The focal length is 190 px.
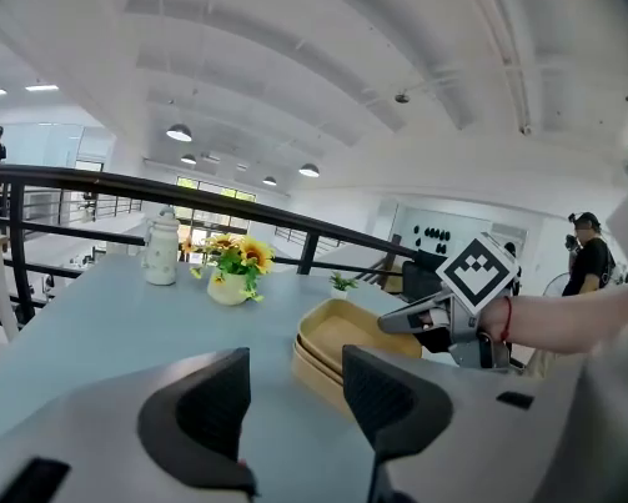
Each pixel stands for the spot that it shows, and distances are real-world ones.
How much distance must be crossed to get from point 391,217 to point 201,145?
20.182ft

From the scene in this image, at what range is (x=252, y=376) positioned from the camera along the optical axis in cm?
23.4

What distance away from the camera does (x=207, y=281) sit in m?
0.495

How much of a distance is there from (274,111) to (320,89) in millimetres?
1276

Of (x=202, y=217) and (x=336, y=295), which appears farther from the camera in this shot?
(x=202, y=217)

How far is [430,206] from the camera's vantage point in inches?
193.08

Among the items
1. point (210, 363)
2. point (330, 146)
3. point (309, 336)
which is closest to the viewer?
point (210, 363)

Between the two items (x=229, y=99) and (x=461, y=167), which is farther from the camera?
(x=229, y=99)

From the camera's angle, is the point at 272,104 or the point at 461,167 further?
the point at 272,104

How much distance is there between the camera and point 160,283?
376mm

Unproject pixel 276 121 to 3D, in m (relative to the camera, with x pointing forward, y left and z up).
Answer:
(4.134, 0.870, 3.234)

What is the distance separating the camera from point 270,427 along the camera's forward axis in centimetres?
16.4

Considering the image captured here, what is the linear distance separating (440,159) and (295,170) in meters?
4.529

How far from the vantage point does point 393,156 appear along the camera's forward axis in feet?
13.180

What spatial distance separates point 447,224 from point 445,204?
0.597 metres

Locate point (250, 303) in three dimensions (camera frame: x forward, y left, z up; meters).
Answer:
(0.454, 0.161, -0.134)

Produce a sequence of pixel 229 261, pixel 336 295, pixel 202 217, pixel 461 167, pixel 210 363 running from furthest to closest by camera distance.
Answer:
pixel 202 217, pixel 461 167, pixel 336 295, pixel 229 261, pixel 210 363

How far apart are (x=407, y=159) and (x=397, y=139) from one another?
2.026 feet

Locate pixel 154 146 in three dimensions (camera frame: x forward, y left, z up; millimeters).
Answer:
(4186, 4740, 3261)

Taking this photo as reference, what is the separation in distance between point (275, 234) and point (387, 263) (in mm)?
4206

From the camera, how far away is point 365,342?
0.287 m

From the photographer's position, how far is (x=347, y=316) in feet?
1.045

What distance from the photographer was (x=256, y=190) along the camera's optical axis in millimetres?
6405
